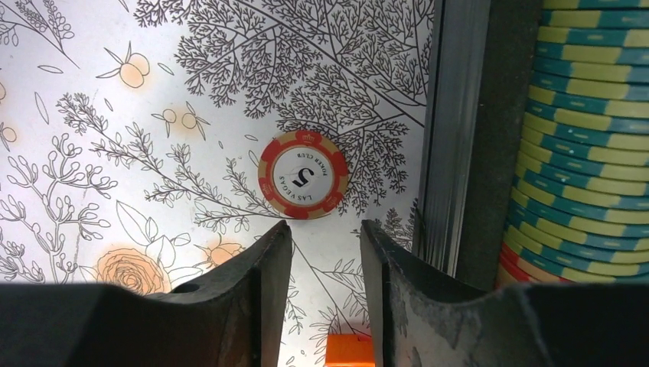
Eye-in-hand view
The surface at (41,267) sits 0.17m from the camera.
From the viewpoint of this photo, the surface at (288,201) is 0.15m away.
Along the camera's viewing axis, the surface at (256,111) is 0.14m out.
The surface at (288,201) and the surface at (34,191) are 0.13m apart.
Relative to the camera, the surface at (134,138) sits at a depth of 0.15m.
